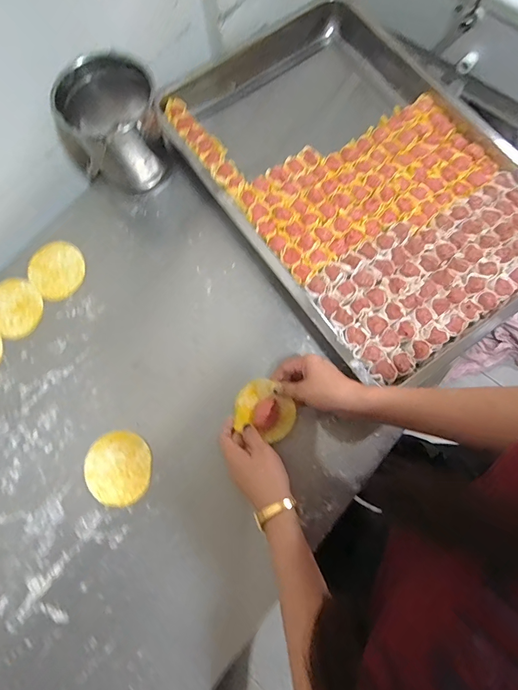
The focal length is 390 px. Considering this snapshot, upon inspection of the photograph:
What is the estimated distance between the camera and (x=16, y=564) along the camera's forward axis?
1.585 feet

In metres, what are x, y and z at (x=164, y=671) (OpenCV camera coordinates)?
(-0.109, 0.379, 0.449)

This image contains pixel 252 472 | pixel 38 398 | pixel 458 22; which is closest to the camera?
pixel 252 472

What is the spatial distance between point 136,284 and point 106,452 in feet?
0.794

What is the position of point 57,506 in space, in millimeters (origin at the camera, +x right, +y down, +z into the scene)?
(-260, 208, 499)

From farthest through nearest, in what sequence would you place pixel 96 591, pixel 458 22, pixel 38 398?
1. pixel 458 22
2. pixel 38 398
3. pixel 96 591

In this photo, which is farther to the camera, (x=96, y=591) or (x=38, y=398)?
(x=38, y=398)

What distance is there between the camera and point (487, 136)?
1.844 ft

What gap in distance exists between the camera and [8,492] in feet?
1.646

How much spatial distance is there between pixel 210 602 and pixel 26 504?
0.266 meters

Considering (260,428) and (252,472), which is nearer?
(252,472)

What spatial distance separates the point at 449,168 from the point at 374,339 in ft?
0.945

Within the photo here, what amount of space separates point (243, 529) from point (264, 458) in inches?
4.89

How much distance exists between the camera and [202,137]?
23.38 inches

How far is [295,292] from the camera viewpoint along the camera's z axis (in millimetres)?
517

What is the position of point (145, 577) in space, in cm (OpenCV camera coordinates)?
(-13.9, 28.7, 47.6)

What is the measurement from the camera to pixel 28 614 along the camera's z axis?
1.529ft

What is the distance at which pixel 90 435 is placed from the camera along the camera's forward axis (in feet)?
1.692

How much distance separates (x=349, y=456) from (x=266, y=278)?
270 mm

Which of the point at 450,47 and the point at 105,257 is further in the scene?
the point at 450,47

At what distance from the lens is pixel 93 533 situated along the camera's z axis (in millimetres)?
487

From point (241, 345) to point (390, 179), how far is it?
0.329 metres

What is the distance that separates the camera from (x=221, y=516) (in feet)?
1.625
